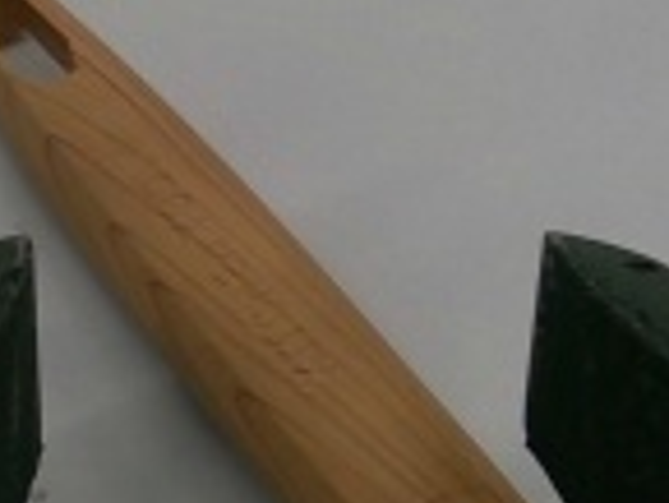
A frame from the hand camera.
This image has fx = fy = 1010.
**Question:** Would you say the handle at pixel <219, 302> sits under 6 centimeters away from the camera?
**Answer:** no

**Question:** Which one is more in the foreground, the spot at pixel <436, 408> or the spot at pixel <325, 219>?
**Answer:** the spot at pixel <436, 408>

